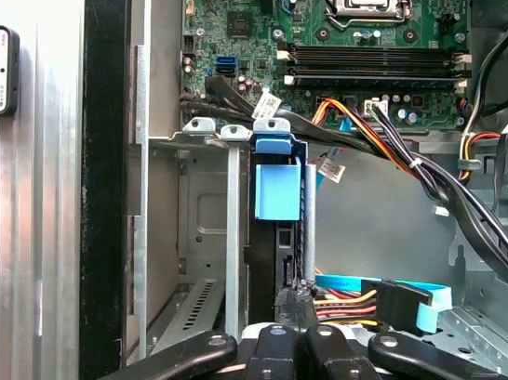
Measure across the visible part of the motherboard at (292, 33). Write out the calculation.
Actual size: about 24.4 cm
Endpoints: (184, 33), (467, 33)
Size in pixels = 467 - 184 = 283 px
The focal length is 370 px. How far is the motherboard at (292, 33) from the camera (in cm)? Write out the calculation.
Distance from the camera = focal length * actual size / size in pixels = 370 * 24.4 / 283 = 31.9 cm
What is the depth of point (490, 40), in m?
0.325
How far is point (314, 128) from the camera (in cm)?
24.7
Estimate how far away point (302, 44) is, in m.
0.314
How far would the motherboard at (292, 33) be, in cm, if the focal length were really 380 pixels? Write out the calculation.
Distance from the camera = focal length * actual size / size in pixels = 380 * 24.4 / 283 = 32.8 cm
